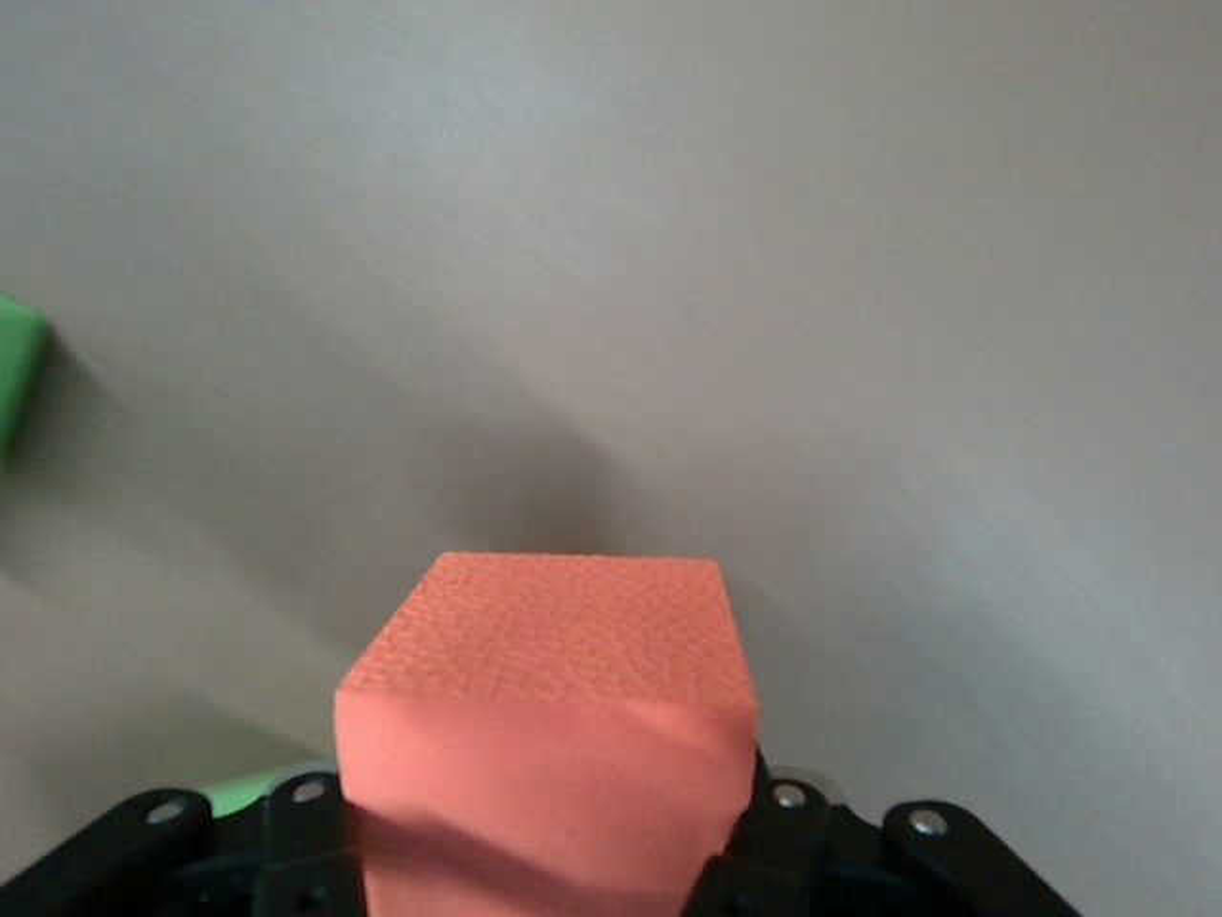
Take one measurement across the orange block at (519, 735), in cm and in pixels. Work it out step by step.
Actual size ≈ 5.9 cm
Edge pixels: (337, 735), (755, 735)
Size in pixels = 755 − 337 = 418 px
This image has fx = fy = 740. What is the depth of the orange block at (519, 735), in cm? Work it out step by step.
Distance from the camera = focal length × actual size ÷ size in pixels = 740 × 5.9 ÷ 418 = 10.4 cm
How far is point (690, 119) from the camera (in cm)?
17.7
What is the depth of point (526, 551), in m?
0.20
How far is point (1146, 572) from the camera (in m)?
0.19
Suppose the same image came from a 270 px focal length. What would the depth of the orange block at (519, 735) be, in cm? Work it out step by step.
Distance from the camera = focal length × actual size ÷ size in pixels = 270 × 5.9 ÷ 418 = 3.8 cm
